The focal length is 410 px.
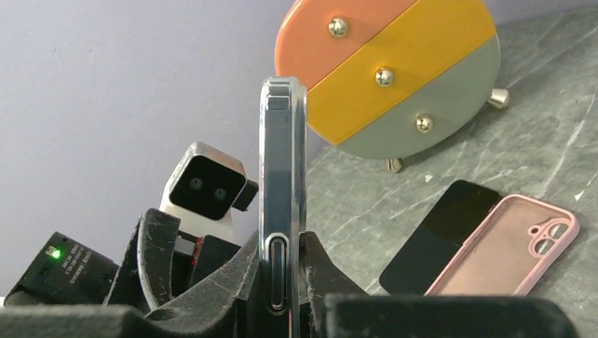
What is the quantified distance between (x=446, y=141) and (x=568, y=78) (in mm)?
146

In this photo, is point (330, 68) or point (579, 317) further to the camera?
point (330, 68)

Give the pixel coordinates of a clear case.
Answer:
[282,182]

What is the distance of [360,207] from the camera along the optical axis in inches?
22.52

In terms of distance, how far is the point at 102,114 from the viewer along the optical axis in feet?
2.226

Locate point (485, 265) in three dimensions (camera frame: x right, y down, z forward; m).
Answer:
(0.168, 0.087, 0.357)

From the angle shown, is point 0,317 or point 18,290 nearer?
point 0,317

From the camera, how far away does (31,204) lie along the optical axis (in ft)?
2.180

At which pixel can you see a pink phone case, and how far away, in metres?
[507,248], 0.352 metres

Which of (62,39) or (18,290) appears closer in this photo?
(18,290)

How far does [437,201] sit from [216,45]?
47.6 cm

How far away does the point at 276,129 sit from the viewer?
0.109m

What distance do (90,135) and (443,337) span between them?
742 mm

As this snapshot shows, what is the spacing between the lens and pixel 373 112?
481 mm

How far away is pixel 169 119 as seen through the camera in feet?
2.345

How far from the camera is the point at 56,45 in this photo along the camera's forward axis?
2.102 ft

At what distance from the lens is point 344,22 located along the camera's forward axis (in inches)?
16.31

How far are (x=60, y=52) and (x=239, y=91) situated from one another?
29.0 centimetres

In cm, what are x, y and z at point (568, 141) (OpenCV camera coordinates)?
(25.7, -2.6, 38.1)
